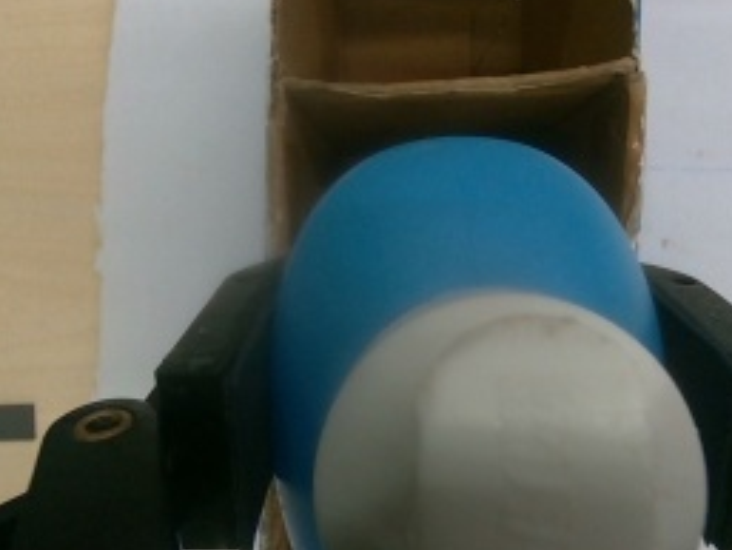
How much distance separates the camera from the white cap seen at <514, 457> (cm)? 5.9 cm.
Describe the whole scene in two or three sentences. A black gripper holds a blue, rounded object with a white, round end facing the camera. Behind it is a brown cardboard box with a partition across it. The box rests over a white surface, with a pale wood-like surface visible at the left.
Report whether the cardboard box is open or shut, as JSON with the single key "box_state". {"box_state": "open"}
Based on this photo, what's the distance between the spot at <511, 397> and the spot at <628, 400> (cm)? 1.2 cm.
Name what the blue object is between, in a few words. The black gripper's jaws
